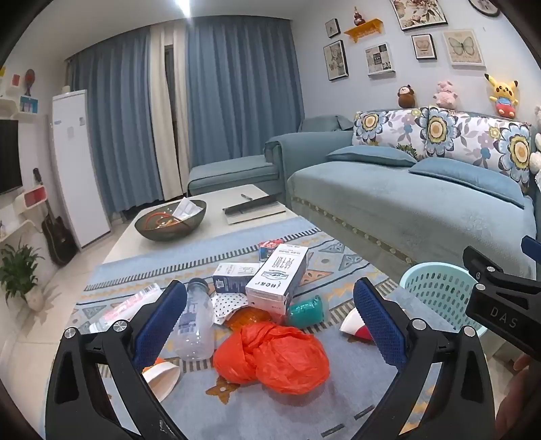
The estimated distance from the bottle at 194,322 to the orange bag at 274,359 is 12.3 centimetres.
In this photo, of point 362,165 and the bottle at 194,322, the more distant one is point 362,165.
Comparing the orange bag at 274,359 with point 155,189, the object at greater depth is point 155,189.
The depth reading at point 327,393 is 17.3 centimetres.
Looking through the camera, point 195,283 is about 33.8 centimetres away.
